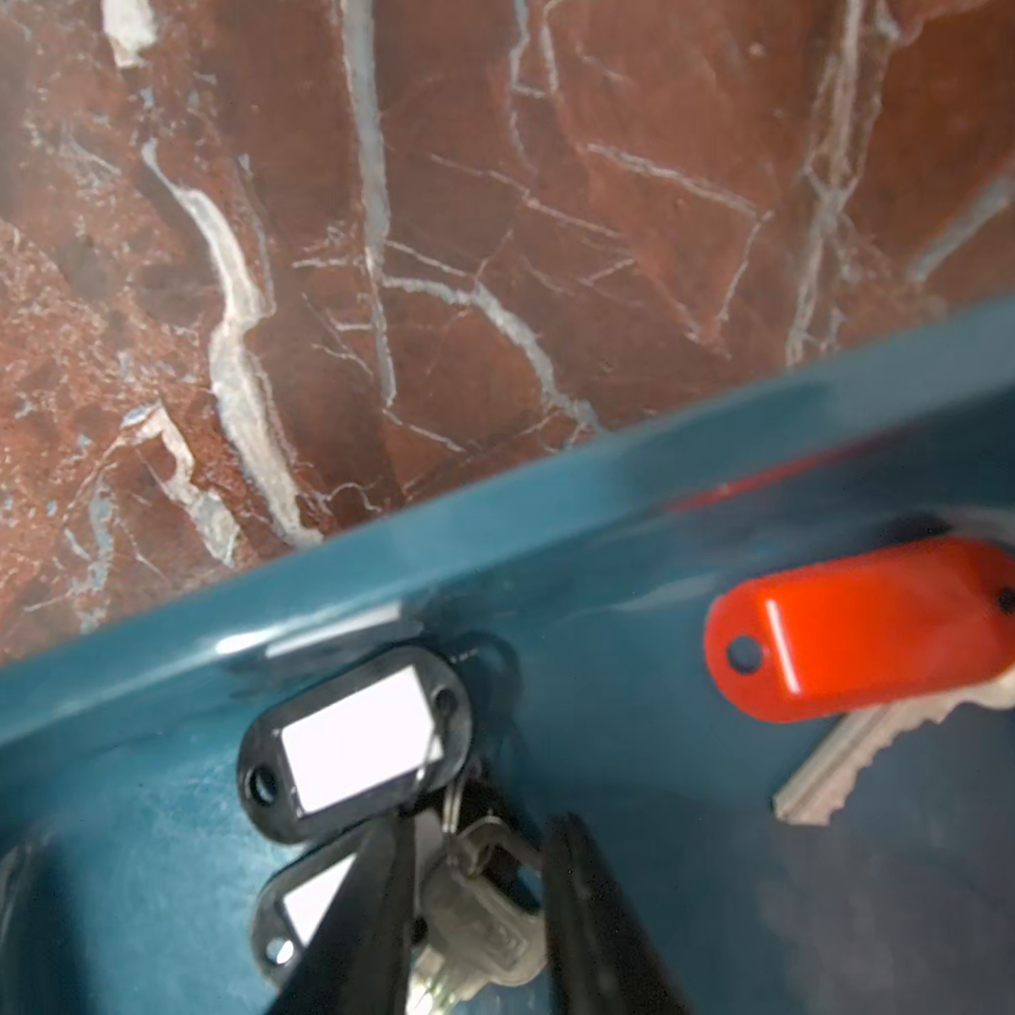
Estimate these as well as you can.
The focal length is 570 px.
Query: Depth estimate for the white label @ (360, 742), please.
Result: 91 mm
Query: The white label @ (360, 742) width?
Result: 14 mm
